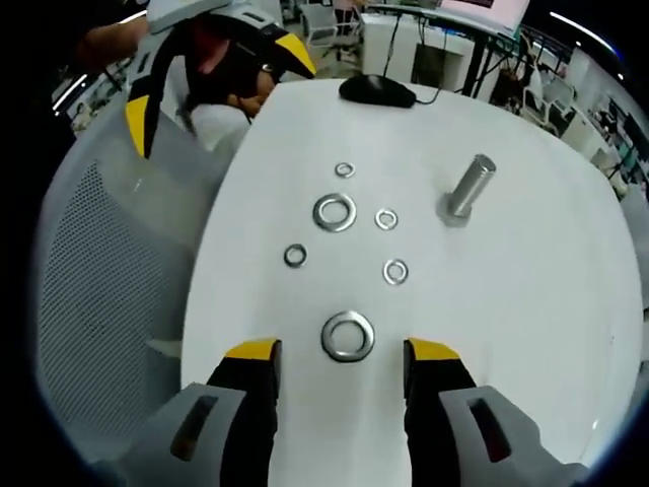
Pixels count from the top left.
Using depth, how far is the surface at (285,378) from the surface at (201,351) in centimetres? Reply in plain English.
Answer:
The direct distance between the surface at (285,378) and the surface at (201,351) works out to 7.3 cm.
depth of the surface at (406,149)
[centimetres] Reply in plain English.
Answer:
Looking through the camera, the surface at (406,149) is about 20.8 cm away.
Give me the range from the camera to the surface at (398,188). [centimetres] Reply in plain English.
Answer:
Judging by eye, the surface at (398,188) is 18.6 cm from the camera.
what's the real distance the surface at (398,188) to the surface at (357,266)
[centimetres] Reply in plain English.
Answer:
The actual distance between the surface at (398,188) and the surface at (357,266) is close to 8.5 cm.
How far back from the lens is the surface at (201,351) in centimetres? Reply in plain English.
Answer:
The surface at (201,351) is at a depth of 13.4 cm.
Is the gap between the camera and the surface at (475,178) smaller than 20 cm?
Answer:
yep
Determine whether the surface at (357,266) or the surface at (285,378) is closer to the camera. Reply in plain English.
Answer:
In the depth comparison of the surface at (357,266) and the surface at (285,378), the closer one is the surface at (285,378).
